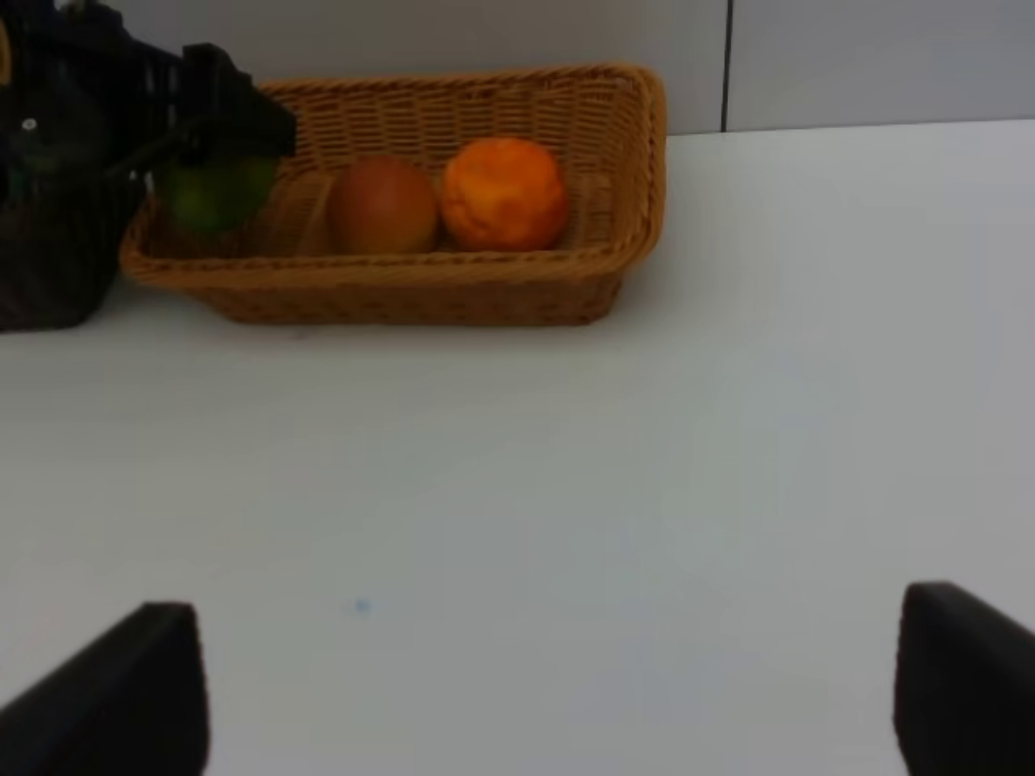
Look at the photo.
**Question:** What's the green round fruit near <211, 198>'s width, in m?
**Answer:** Roughly 0.059 metres.

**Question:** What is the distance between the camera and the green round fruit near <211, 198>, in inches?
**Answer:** Looks like 20.9 inches.

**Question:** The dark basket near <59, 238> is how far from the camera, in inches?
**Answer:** About 21.5 inches from the camera.

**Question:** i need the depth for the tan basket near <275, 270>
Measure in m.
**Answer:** 0.505 metres, roughly.

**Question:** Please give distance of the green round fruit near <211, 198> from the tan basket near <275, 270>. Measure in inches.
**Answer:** Estimated: 2.5 inches.

